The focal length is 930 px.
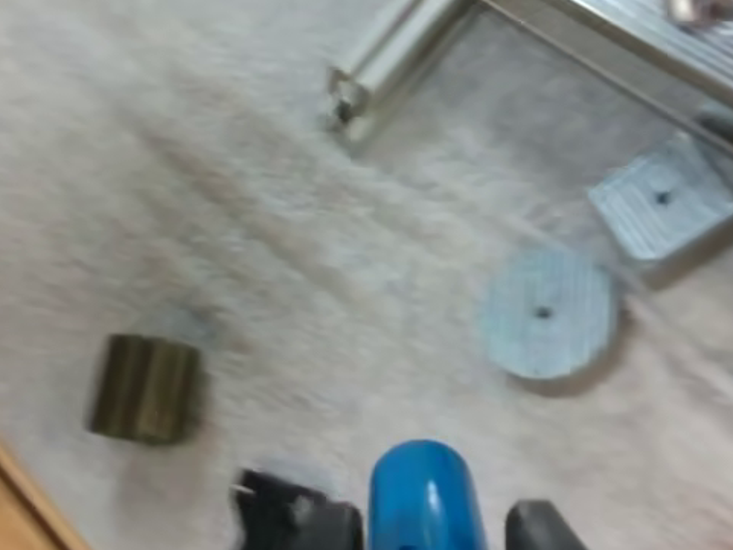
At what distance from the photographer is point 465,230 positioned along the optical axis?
38.0 centimetres

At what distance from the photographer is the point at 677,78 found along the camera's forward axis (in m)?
0.311

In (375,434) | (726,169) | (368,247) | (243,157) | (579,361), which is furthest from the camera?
(243,157)

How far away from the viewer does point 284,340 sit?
396 millimetres

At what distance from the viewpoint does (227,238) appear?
42.6 cm

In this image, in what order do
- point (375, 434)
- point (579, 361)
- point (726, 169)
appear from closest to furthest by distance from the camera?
point (579, 361) → point (726, 169) → point (375, 434)

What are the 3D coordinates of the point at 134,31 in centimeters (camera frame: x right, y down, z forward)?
(-12.1, -12.8, 49.6)

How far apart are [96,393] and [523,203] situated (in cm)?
19.1

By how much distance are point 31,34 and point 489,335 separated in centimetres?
34.0

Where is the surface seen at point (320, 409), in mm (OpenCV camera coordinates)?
(-19, 55, 378)

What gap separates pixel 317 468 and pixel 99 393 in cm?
9.5

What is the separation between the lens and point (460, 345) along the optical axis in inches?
14.34

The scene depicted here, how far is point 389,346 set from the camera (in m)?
0.376

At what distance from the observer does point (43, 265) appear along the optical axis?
46.4cm

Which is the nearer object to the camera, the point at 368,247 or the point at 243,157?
the point at 368,247

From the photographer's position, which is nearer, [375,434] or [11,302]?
[375,434]

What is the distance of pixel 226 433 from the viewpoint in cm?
39.2

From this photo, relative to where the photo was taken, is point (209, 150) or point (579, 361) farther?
point (209, 150)

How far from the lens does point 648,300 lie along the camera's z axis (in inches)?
13.41

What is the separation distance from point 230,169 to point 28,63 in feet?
0.527

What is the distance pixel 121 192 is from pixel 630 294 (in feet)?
0.828

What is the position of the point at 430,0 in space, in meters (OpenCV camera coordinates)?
(0.027, -0.116, 0.398)
